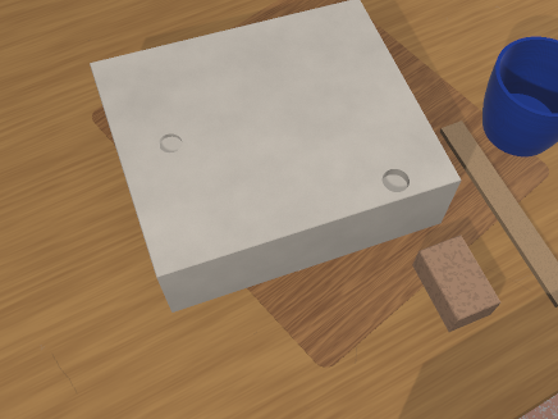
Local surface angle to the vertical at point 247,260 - 0°
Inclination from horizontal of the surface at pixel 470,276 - 0°
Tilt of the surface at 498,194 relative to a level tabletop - 0°
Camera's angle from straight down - 30°
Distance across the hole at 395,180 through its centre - 2 cm
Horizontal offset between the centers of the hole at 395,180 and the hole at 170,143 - 16 cm
